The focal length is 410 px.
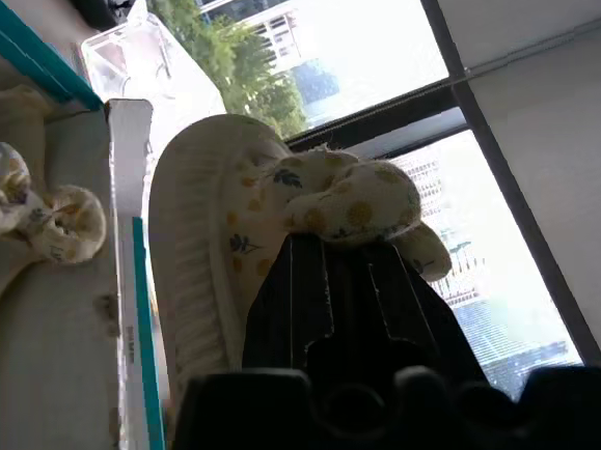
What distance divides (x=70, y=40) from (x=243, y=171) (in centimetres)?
42.8

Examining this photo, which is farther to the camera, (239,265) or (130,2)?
(130,2)

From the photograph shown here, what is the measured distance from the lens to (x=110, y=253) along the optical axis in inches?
7.76

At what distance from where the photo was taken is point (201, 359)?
0.333 feet

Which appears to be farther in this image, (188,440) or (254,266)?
(254,266)

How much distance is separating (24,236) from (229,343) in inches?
5.27

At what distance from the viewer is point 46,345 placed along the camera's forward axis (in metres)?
0.179

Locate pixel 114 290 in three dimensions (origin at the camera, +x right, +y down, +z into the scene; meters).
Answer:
(-0.085, 0.030, 0.188)

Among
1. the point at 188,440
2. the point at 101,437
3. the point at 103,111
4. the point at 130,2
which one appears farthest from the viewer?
the point at 130,2

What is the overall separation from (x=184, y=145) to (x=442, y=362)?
0.098 meters

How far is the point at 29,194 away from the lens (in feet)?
0.569

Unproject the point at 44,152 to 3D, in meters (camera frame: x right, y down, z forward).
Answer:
(-0.139, -0.039, 0.223)

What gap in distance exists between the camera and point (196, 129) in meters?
0.131

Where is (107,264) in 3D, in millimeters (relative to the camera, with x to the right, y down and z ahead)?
(-91, 19, 194)

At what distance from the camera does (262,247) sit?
10.6 centimetres

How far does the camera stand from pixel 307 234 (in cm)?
8.3

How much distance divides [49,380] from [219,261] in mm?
118

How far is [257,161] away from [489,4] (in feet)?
2.906

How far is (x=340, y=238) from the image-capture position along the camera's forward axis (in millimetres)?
82

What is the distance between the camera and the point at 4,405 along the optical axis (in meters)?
0.169

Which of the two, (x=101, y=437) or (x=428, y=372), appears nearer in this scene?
(x=428, y=372)

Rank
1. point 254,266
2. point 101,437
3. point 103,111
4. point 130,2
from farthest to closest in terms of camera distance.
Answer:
point 130,2
point 103,111
point 101,437
point 254,266

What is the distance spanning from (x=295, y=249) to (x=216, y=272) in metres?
0.038
